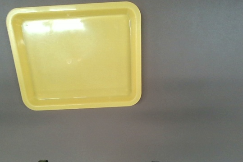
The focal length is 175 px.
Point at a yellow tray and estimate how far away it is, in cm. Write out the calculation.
Location: (136, 50)
Edges: (13, 60), (141, 53)
Span in pixels = √((141 - 13)² + (60 - 53)²) = 128 px
Actual span ≈ 33.4 cm
Depth = focal length · actual span / span in pixels = 175 · 33.4 / 128 = 45.7 cm
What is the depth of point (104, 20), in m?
0.451
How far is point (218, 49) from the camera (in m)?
0.469
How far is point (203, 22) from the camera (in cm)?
44.9
